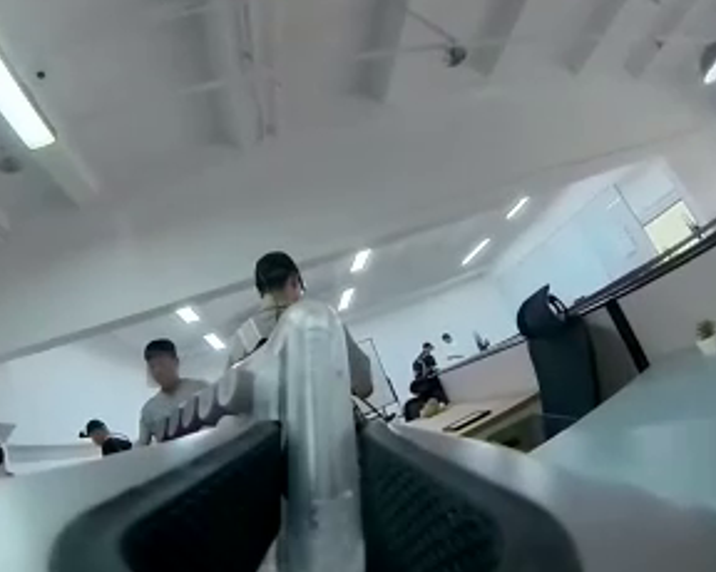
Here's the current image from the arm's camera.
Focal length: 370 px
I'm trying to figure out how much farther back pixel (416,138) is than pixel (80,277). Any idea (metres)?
0.83m
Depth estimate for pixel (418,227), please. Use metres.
3.03m
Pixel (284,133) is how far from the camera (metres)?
3.04m
